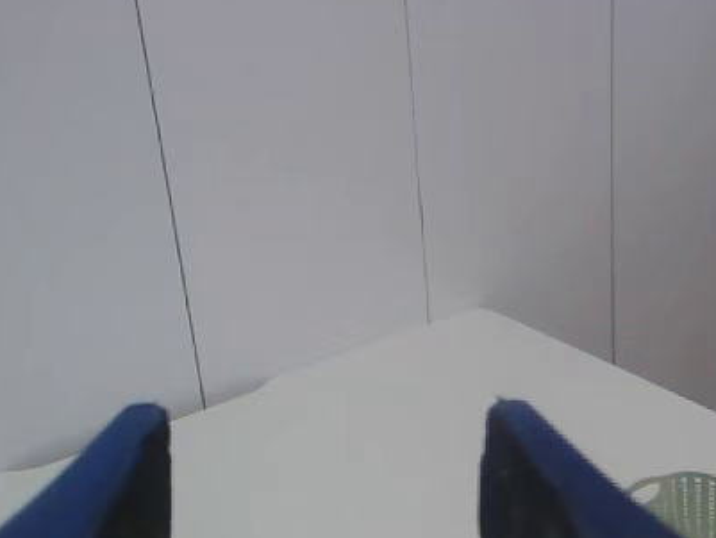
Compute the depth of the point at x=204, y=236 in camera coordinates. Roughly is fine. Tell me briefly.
Maybe 47 in.
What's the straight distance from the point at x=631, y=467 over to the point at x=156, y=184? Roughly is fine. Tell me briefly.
Around 27 in, point to point.
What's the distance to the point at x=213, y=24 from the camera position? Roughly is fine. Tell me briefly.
44 in.
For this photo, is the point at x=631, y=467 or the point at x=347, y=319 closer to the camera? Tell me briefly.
The point at x=631, y=467, it seems.
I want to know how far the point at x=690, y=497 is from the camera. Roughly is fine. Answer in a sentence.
The camera is 34 in from the point at x=690, y=497.
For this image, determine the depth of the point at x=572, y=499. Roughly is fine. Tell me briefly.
Looks like 4 in.
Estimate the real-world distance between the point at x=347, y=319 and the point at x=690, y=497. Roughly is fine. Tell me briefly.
Estimated: 24 in.
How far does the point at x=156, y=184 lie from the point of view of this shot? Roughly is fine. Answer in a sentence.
It's about 45 in away.
